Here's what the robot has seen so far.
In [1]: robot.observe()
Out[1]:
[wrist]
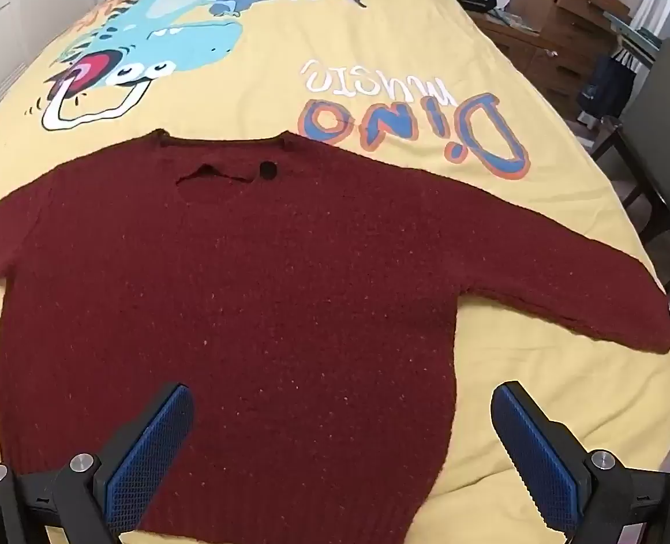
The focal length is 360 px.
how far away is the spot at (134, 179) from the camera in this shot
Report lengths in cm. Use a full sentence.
From where the picture was taken, the spot at (134, 179) is about 37.7 centimetres away.
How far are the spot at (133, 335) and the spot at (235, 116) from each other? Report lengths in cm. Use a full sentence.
In the real scene, the spot at (133, 335) and the spot at (235, 116) are separated by 32.9 centimetres, point to point.
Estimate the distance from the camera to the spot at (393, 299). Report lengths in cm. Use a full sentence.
The spot at (393, 299) appears at a camera distance of 33.0 centimetres.
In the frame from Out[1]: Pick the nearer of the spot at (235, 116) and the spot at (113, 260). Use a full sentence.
Between the spot at (235, 116) and the spot at (113, 260), the one that comes first in depth is the spot at (113, 260).
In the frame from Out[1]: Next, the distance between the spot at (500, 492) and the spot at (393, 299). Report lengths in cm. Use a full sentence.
Between the spot at (500, 492) and the spot at (393, 299), the distance is 20.9 centimetres.
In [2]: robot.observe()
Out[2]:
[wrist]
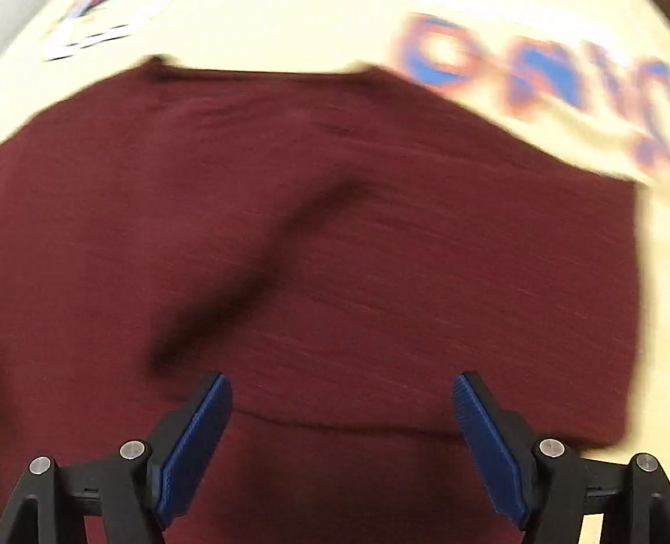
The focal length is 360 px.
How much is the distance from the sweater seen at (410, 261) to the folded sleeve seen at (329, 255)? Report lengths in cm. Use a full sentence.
The vector from the sweater seen at (410, 261) to the folded sleeve seen at (329, 255) has a length of 3.8 centimetres.
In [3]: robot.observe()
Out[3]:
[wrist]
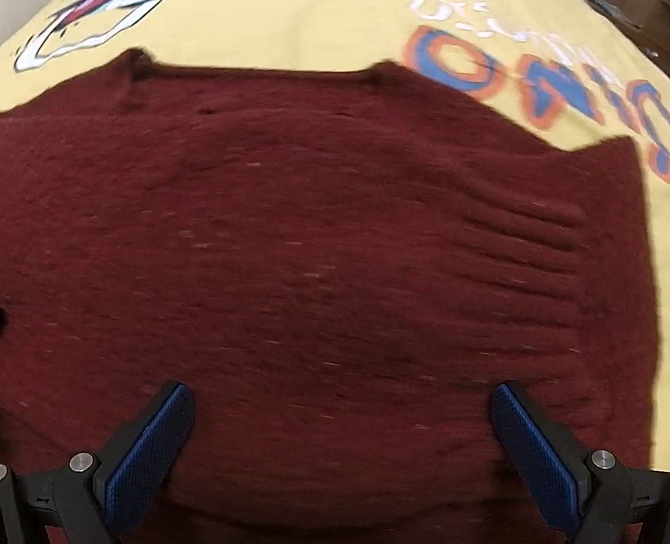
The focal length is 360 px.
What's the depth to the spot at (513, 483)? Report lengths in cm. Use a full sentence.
The distance from the camera to the spot at (513, 483) is 9.3 centimetres.
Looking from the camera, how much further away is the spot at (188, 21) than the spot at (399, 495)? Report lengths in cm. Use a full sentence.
The front-to-back separation from the spot at (399, 495) back to the spot at (188, 21) is 15.8 centimetres.
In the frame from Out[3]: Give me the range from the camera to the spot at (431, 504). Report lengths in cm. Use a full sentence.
In camera coordinates, the spot at (431, 504) has a depth of 9.4 centimetres.
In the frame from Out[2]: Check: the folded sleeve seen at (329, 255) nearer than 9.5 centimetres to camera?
Nope
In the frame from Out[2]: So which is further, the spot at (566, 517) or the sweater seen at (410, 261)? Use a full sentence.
Comparing how far the spot at (566, 517) and the sweater seen at (410, 261) are from the camera, the farther is the sweater seen at (410, 261).
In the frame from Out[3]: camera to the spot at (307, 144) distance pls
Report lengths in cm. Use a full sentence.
The depth at the spot at (307, 144) is 13.8 centimetres.
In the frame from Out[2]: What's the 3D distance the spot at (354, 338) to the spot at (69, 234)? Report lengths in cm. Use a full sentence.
In the real scene, the spot at (354, 338) and the spot at (69, 234) are separated by 19.2 centimetres, point to point.
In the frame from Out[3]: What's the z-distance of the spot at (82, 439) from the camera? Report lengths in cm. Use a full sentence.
The distance from the camera to the spot at (82, 439) is 10.1 centimetres.
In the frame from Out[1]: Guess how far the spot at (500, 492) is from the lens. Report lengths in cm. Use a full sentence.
The spot at (500, 492) lies at roughly 24.8 centimetres from the camera.
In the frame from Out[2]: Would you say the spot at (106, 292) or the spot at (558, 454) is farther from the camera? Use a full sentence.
Between the spot at (106, 292) and the spot at (558, 454), the one lying at greater depth is the spot at (106, 292).
